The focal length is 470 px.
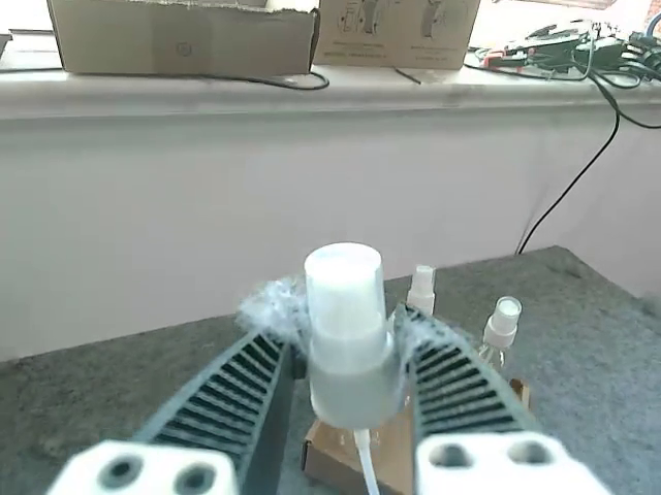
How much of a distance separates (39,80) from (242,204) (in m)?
0.20

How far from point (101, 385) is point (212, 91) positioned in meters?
0.29

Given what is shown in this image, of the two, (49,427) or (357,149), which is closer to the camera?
(49,427)

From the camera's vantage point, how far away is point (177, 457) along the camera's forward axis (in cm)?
7.6

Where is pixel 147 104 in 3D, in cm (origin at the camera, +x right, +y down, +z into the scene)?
(-14.1, -10.8, 36.0)

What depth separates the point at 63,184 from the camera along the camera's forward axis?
378mm

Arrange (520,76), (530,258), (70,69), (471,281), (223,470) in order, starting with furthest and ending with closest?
(530,258) > (471,281) > (520,76) > (70,69) > (223,470)

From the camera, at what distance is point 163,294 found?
47.5 cm

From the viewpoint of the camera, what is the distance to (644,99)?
24.98 inches

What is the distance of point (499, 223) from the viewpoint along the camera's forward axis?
672 mm

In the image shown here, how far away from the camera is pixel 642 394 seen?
0.51 metres

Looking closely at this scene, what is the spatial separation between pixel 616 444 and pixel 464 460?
1.532ft

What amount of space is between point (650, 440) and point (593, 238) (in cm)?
41.8

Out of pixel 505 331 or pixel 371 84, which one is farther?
pixel 371 84

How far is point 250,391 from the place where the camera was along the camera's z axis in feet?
0.33

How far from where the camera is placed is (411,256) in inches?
24.60

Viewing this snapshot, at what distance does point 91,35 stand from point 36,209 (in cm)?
14.6

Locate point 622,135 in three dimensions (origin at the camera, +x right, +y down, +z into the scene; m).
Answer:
(0.423, -0.160, 0.680)

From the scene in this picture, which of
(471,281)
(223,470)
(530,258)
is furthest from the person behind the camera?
(530,258)

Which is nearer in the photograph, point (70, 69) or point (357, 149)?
point (70, 69)

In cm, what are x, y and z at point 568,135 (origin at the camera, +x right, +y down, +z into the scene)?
(32.5, -15.1, 64.1)

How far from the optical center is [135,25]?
334 millimetres

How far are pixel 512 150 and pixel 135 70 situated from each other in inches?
18.15
